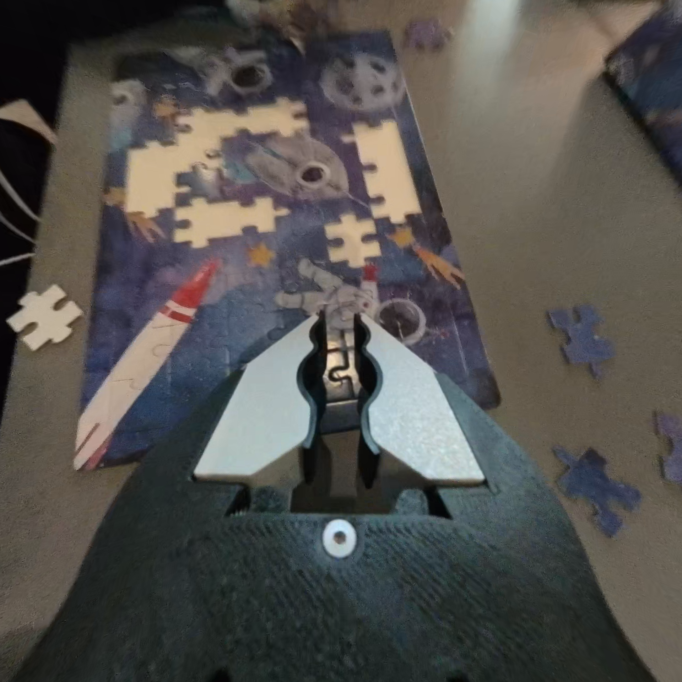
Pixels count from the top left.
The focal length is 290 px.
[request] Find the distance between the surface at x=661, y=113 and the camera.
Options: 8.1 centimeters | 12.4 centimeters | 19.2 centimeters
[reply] 19.2 centimeters
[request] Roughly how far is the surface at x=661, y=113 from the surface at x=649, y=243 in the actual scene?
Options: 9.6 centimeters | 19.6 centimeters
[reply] 9.6 centimeters
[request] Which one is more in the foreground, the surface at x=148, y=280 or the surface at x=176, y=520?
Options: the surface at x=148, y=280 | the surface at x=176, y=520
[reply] the surface at x=176, y=520
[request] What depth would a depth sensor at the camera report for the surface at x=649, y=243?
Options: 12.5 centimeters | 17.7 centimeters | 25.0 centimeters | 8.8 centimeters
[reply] 17.7 centimeters
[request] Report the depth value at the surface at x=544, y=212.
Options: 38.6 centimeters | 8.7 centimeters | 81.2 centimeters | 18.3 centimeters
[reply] 18.3 centimeters
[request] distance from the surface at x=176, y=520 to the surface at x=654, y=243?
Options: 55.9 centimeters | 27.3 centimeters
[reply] 27.3 centimeters
